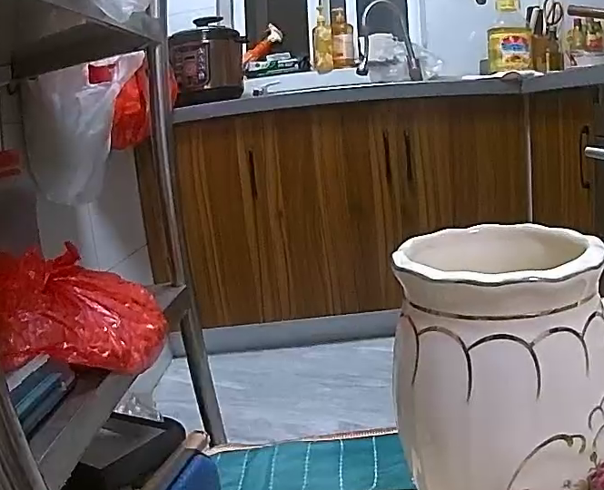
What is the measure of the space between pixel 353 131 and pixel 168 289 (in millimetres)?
905

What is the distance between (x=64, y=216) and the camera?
46.68 inches

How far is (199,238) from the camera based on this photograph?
68.02 inches

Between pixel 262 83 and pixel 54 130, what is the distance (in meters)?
1.309

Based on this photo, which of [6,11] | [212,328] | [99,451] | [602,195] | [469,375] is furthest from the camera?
[212,328]

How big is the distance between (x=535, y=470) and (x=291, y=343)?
1.625m

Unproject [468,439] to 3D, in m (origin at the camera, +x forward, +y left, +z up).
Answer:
(0.183, -0.057, -0.069)

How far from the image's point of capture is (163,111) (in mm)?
865

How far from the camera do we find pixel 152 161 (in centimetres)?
169.0

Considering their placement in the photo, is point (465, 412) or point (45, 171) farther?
point (45, 171)

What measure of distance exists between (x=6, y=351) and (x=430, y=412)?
0.467 metres

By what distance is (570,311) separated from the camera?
176 mm

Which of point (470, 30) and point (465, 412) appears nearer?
point (465, 412)

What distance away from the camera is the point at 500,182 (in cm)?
161.6

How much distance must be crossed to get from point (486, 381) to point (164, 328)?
22.88 inches

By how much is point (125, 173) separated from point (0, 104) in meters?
0.691

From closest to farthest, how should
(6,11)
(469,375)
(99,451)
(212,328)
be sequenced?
(469,375) → (6,11) → (99,451) → (212,328)

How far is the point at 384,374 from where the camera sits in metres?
1.510

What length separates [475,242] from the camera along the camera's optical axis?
238mm

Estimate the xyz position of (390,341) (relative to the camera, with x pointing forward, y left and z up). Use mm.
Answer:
(1713, -273, -302)

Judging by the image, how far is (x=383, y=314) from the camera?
173.6 cm

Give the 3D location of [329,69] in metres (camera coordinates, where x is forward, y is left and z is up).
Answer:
(2.132, -0.083, 0.690)

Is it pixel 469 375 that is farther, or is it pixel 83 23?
pixel 83 23
